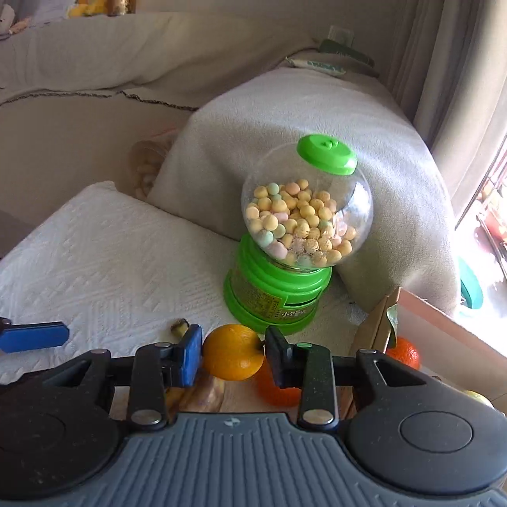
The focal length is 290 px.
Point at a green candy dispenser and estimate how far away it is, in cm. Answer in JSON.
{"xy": [305, 196], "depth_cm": 16.7}
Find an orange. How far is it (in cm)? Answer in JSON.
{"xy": [229, 354], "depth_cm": 12.3}
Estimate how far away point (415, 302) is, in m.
0.187
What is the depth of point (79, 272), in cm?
23.8
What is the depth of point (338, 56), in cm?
51.5
